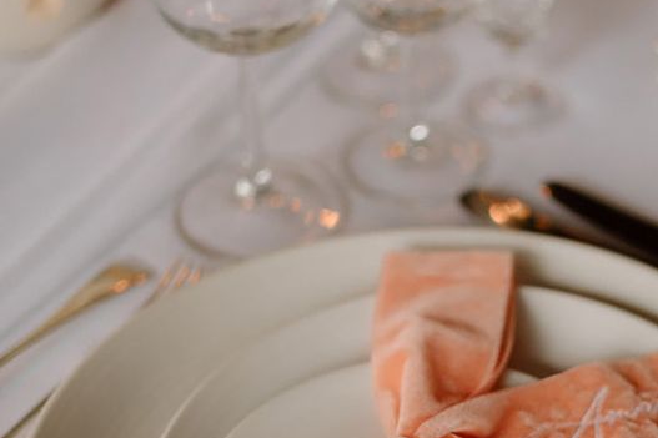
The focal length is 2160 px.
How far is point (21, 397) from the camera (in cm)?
83.0
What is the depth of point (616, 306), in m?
0.822
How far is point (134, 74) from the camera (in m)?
0.980
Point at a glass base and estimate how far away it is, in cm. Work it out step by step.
Location: (260, 210)
Endpoints: (176, 220), (343, 199)
Apparent span = sqrt((343 - 176)^2 + (220 - 199)^2) = 168 px
True span ≈ 7.2 cm
Depth = focal length * true span / apparent span = 2160 * 7.2 / 168 = 92.6 cm
